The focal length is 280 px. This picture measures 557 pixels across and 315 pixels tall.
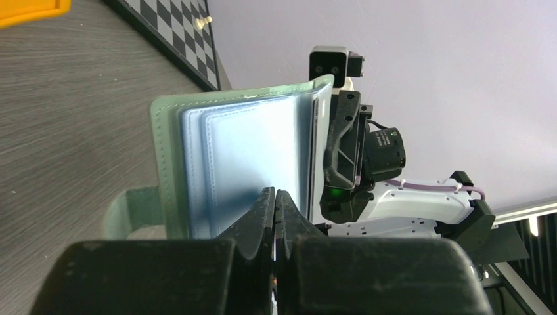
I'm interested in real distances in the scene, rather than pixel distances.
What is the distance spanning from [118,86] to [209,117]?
0.932ft

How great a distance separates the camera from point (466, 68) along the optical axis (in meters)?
0.697

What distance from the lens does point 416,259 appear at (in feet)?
0.107

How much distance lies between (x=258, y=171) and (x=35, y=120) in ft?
0.699

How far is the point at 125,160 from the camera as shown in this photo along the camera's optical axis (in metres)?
0.314

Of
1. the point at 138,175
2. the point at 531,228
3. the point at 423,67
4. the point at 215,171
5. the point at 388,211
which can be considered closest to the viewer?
the point at 215,171

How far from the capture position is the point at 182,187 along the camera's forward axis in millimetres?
116

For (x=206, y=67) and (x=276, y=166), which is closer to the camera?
(x=276, y=166)

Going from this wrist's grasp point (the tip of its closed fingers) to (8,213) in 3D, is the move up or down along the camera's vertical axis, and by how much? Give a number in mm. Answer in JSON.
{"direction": "down", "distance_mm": 20}

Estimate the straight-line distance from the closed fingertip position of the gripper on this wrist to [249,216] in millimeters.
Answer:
50

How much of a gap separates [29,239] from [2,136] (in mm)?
78

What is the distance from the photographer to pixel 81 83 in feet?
0.943

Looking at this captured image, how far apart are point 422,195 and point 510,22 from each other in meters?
0.538

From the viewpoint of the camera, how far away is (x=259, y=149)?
144 mm

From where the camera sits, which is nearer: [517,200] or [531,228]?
[517,200]

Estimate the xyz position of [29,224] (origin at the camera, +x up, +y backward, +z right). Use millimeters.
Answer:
(-48, -206, -183)

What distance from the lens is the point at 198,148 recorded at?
115 millimetres

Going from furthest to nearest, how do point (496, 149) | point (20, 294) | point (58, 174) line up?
point (496, 149) → point (58, 174) → point (20, 294)

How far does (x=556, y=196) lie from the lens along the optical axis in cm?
78.8

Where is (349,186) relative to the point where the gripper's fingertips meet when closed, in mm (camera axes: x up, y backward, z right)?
(-9, -119, 71)

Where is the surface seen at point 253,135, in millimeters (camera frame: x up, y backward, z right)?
(11, -138, -12)

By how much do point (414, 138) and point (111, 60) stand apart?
2.361ft

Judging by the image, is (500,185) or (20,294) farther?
(500,185)

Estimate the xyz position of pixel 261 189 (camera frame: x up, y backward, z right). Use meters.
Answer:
(-0.017, -0.150, -0.009)

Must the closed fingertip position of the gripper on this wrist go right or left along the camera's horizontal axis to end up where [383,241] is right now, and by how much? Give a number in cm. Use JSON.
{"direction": "right", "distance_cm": 1.6}

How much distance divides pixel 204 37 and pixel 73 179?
44.5 centimetres

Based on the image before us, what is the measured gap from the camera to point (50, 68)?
26.0cm
